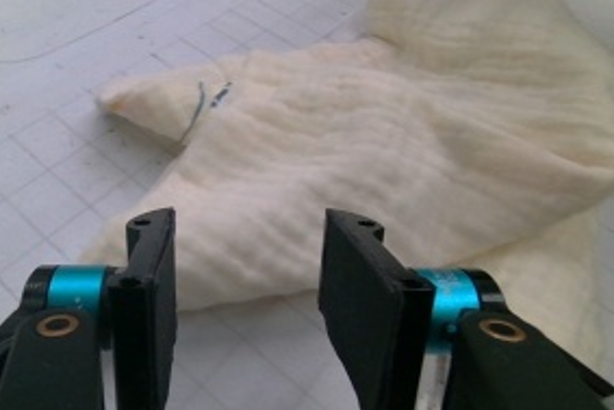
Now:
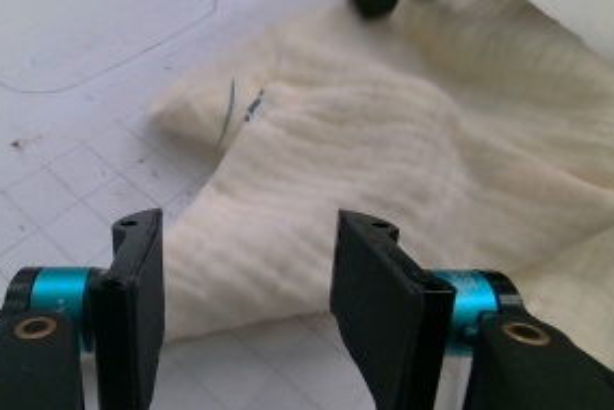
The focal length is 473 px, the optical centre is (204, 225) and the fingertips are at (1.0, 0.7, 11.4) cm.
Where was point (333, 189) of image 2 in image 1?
[302, 173]
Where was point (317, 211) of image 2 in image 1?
[285, 194]
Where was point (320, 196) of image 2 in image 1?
[288, 180]
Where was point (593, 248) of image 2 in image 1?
[566, 223]
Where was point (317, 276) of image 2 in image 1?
[284, 263]
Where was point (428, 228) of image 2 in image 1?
[399, 211]
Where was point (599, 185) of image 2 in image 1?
[583, 163]
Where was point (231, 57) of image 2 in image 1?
[207, 27]
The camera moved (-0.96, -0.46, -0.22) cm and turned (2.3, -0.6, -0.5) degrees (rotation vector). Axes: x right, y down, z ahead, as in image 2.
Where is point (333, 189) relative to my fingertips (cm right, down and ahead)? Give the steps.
In image 1: (302, 173)
Lens distortion: small
Corrected for the turn = (302, 173) rotated by (-2.3, 0.6, 0.5) degrees = (307, 193)
Parallax in x = 307 - 333 = -26 px
Pixels from centre = 307 - 204 = 103 px
Depth = (focal length · move right - pixels from centre · move ahead) / parallax = (473 · (-0.96) - 103 · (-0.22)) / (-26) = (-454.08 - (-22.66)) / (-26) = -431.42 / (-26) = 16.6 cm
Right of the camera = (x - centre x) · depth / focal length = (333 - 204) · 16.6 / 473 = 4.5 cm
Down from the camera = (y - centre y) · depth / focal length = (189 - 225) · 16.6 / 473 = -1.3 cm
From the fingertips = (right, down, depth) - fingertips = (4.5, -1.3, 16.6) - (1.0, 0.7, 11.4) = (3.5, -2.0, 5.2) cm
Is that point where the fingertips would close? no
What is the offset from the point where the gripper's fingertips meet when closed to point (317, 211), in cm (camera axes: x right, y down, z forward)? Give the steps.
In image 1: (285, 194)
Lens distortion: small
Corrected for the turn = (285, 194) rotated by (-2.3, 0.6, 0.5) degrees = (290, 214)
Parallax in x = 290 - 317 = -27 px
Pixels from centre = 290 - 204 = 86 px
Depth = (focal length · move right - pixels from centre · move ahead) / parallax = (473 · (-0.96) - 86 · (-0.22)) / (-27) = (-454.08 - (-18.92)) / (-27) = -435.16 / (-27) = 16.1 cm
Right of the camera = (x - centre x) · depth / focal length = (317 - 204) · 16.1 / 473 = 3.8 cm
Down from the camera = (y - centre y) · depth / focal length = (211 - 225) · 16.1 / 473 = -0.5 cm
From the fingertips = (right, down, depth) - fingertips = (3.8, -0.5, 16.1) - (1.0, 0.7, 11.4) = (2.8, -1.2, 4.7) cm
Is that point where the fingertips would close? no
